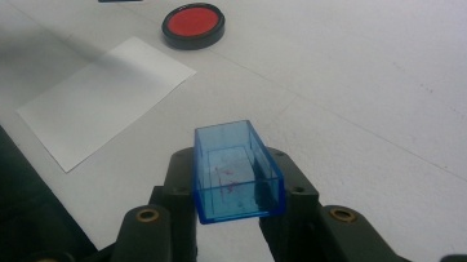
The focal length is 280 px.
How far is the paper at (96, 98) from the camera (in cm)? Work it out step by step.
Real span: about 14.6 cm
Edge pixels: (42, 141), (158, 51)
Span in pixels = sqrt((158 - 42)^2 + (141 - 51)^2) = 147 px
Distance = focal length * real span / span in pixels = 280 * 14.6 / 147 = 27.8 cm
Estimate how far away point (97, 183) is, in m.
0.216
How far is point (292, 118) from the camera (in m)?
0.231
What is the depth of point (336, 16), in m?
0.303
